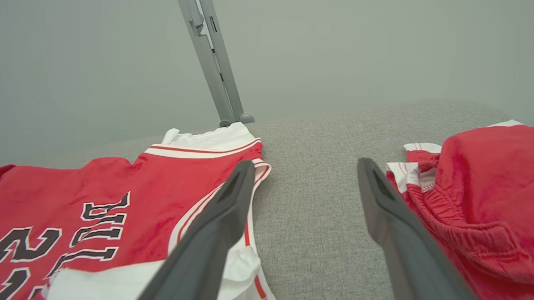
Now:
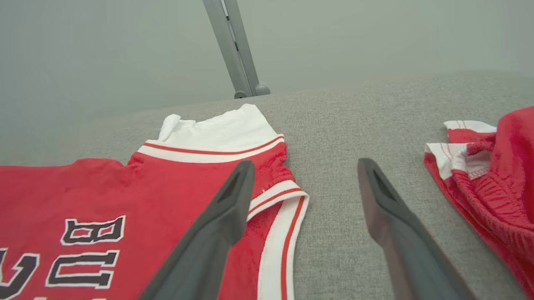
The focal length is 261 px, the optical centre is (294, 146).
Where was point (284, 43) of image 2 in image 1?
[267, 75]
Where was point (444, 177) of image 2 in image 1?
[402, 191]
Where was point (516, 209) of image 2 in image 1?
[456, 213]
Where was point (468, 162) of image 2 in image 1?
[421, 178]
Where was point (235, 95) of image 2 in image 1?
[220, 124]
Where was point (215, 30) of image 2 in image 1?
[202, 63]
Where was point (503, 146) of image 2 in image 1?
[445, 162]
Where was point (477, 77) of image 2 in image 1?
[436, 106]
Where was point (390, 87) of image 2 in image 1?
[360, 115]
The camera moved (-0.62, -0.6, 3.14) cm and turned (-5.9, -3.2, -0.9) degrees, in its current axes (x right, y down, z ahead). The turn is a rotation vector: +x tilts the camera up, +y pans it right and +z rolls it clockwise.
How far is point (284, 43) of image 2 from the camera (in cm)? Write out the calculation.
Match in image 1: (267, 75)
Lens distortion: small
Without the rotation = (267, 75) rotated by (5.9, 3.2, 0.9) degrees = (282, 45)
Disparity in x = 282 - 284 = -2 px, too small to triangulate
Depth ≈ 64.5 cm
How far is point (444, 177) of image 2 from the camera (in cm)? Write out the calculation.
Match in image 1: (402, 191)
Lens distortion: small
Without the rotation = (402, 191) rotated by (5.9, 3.2, 0.9) degrees = (417, 166)
Disparity in x = 417 - 444 = -27 px
Pixels from centre = 417 - 294 = 123 px
Depth = (focal length * move right - pixels from centre * move ahead) / disparity = (261 * (-0.62) - 123 * 3.14) / (-27) = (-161.82 - 386.22) / (-27) = -548.04 / (-27) = 20.3 cm
